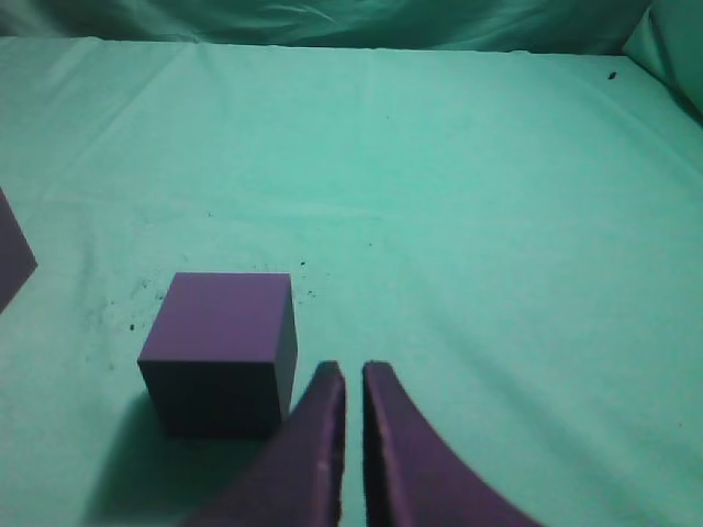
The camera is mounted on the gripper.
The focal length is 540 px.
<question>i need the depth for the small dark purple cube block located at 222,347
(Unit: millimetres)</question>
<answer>219</answer>
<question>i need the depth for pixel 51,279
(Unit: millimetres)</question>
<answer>333</answer>
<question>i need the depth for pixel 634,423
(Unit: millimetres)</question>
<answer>252</answer>
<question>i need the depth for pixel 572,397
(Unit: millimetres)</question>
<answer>263</answer>
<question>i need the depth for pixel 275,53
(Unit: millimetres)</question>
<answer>655</answer>
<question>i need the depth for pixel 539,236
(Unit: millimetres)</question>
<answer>364</answer>
